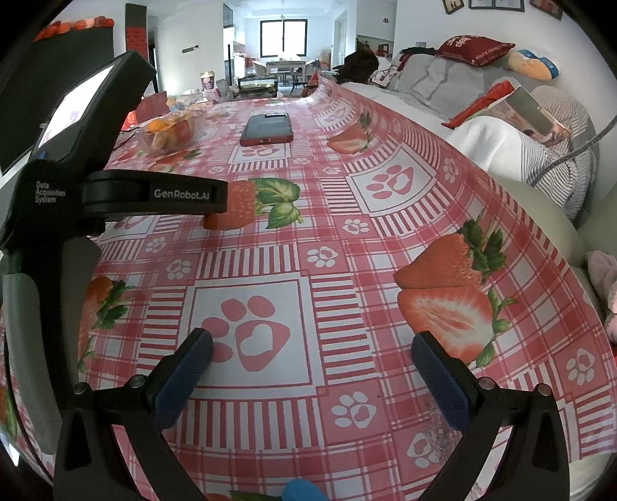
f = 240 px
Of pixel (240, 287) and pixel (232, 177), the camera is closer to pixel (240, 287).
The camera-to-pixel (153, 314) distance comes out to 12.3cm.
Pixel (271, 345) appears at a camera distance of 11.5cm.
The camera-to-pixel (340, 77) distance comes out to 197.9cm.
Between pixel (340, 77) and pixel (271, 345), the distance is 278.9cm.
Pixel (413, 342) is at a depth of 10.6cm.
